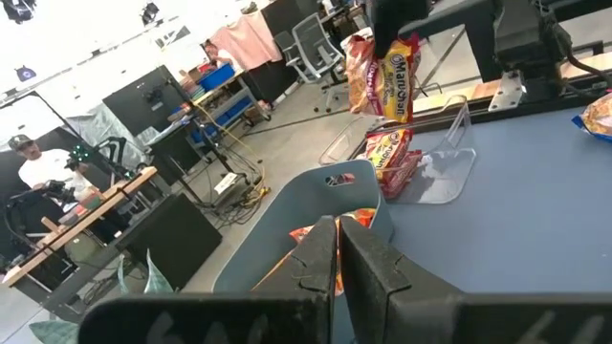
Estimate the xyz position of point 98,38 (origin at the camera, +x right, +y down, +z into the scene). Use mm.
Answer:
(-3077, -1997, 4490)

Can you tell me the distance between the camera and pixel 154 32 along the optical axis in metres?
4.969

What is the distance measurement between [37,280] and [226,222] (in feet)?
4.839

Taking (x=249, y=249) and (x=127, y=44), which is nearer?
(x=249, y=249)

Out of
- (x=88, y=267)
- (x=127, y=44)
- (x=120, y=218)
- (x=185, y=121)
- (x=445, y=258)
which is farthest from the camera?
(x=127, y=44)

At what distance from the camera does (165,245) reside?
7.739 feet

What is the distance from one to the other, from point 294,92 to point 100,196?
412.2cm

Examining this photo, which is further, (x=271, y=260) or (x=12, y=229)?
(x=12, y=229)

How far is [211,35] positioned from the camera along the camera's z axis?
505.5 centimetres

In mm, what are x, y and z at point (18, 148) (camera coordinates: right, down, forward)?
(-2646, -239, 2795)

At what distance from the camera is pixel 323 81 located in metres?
4.701

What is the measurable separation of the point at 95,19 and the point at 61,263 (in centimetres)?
372.1

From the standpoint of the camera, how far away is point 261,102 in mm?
5486

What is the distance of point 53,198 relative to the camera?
8.660 feet

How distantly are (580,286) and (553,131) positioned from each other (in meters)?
0.280

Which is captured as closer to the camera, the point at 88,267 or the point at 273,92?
the point at 88,267

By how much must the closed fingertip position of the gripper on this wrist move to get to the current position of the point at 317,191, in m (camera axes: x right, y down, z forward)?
(0.007, 0.012, 0.456)

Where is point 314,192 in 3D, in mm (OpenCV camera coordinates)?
(10, 32, 567)

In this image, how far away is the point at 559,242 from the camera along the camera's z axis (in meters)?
0.341

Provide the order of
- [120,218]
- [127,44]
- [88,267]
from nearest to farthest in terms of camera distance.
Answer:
[88,267] < [120,218] < [127,44]

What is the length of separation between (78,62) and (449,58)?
15.921ft

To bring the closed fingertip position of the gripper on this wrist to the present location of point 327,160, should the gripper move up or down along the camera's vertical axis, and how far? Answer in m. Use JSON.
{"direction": "up", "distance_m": 0.048}

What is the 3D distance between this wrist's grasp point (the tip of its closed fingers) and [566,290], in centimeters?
32.3

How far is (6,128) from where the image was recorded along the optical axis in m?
3.460

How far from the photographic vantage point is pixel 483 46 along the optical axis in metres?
0.869

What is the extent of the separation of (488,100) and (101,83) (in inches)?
206.12

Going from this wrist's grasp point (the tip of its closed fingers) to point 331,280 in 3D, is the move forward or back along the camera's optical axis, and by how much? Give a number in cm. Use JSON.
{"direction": "back", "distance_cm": 4.5}
